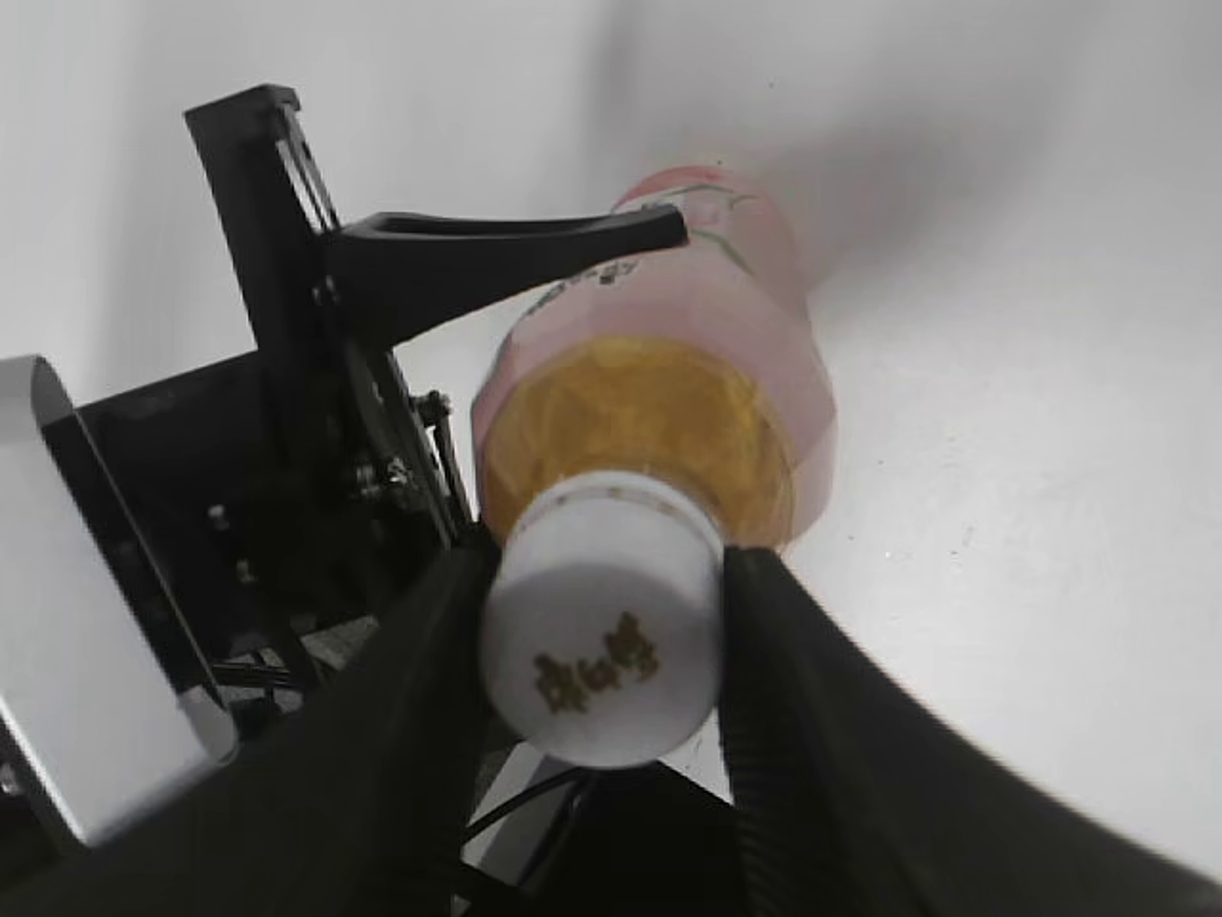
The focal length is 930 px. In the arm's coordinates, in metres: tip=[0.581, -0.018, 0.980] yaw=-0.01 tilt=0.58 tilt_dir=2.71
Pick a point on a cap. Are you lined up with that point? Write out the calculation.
Cap: pixel (604, 618)
Spot straight below the gripper: (606, 620)
Offset right in the image ~ 0.005 m
Offset up in the image ~ 0.005 m
Image right, in the arm's axes = (cos(yaw), sin(yaw)) = (cos(-0.01), sin(-0.01)) = (1.000, -0.010)
Image up, in the arm's axes = (-sin(yaw), cos(yaw)) = (0.010, 1.000)
Move = offset right * image right + offset up * image up = 0.005 * (1.000, -0.010) + 0.005 * (0.010, 1.000) = (0.005, 0.005) m
New position = tip + move = (0.581, -0.018) + (0.005, 0.005) = (0.586, -0.013) m
Length of the move = sqrt(0.005**2 + 0.005**2) = 0.007 m
Lined up (within 0.02 m)? 0.007 < 0.02, so yes
